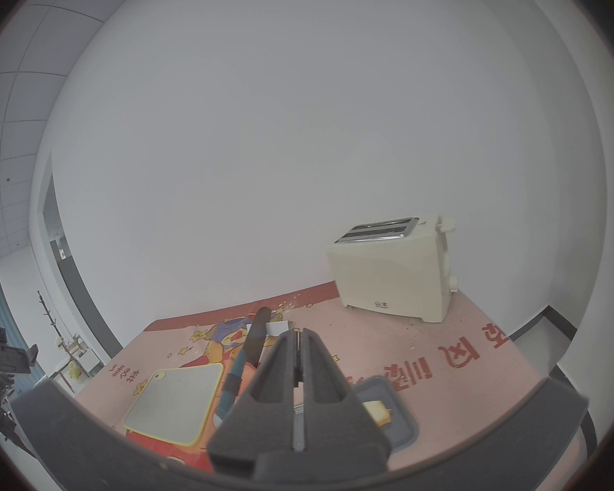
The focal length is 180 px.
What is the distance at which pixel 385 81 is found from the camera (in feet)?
1.139

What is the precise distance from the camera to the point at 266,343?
36.7 centimetres

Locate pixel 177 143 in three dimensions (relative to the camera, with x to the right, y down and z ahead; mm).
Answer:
(-416, -329, 452)

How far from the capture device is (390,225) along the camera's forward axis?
33.3cm

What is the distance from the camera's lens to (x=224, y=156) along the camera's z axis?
45.7 centimetres

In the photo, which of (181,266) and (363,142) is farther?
(181,266)

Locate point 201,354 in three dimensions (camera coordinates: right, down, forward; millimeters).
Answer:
(-277, 294, 395)

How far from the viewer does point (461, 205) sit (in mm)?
425

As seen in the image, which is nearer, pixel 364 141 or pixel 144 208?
pixel 364 141

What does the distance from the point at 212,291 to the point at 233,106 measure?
2.024ft

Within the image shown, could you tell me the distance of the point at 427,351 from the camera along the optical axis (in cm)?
22.7

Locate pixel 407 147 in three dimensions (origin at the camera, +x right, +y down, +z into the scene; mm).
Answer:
(266, -253, 403)

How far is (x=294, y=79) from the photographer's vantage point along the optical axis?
0.373 metres

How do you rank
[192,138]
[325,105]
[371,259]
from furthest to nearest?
[192,138], [325,105], [371,259]

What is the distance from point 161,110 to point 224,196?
1.362 ft

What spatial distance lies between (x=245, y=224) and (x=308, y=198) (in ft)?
0.655

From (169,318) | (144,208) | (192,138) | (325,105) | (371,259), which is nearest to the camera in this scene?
(371,259)

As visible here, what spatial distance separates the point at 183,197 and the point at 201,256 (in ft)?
0.685

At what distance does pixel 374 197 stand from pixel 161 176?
69.1 centimetres

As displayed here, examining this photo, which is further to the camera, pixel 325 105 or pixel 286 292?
pixel 286 292

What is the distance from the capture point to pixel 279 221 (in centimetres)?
50.1

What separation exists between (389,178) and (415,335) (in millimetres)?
369

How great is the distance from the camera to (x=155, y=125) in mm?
434
